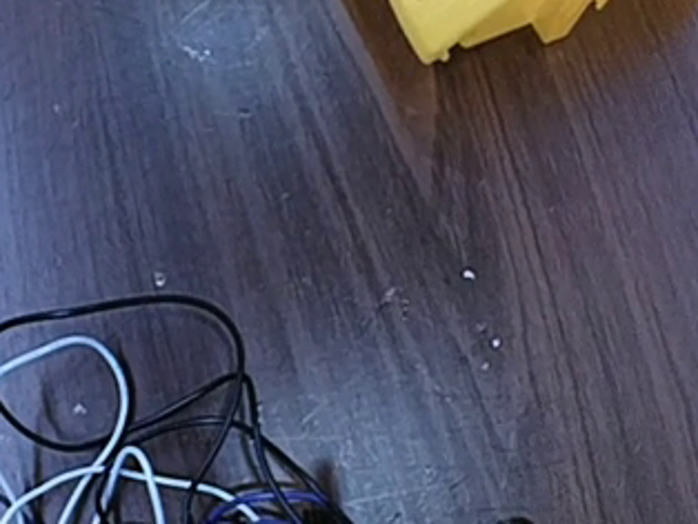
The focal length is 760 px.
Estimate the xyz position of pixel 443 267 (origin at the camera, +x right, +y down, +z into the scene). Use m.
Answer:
(0.028, 0.002, 0.223)

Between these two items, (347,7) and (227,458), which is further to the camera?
(347,7)

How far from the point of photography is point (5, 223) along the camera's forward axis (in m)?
0.21

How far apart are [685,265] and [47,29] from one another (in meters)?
0.22

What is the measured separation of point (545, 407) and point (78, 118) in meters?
0.17

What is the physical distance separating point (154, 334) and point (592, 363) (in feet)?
0.42

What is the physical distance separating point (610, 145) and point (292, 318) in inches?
4.71

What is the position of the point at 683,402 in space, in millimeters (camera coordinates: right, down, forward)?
(106, 47, 223)

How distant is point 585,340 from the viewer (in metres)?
0.22

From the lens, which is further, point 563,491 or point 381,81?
point 381,81

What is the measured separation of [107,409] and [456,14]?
146 mm

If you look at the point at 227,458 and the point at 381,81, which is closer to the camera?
the point at 227,458

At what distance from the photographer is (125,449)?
0.19m

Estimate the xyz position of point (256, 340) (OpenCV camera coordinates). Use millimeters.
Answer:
(-26, 22, 211)

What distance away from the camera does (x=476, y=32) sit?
0.760ft

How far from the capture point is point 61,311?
0.21 m

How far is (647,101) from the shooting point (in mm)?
247

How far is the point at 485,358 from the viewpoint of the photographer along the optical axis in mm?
218

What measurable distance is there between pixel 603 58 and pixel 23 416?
221mm

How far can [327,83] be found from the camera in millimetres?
233

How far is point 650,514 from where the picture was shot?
0.699 feet
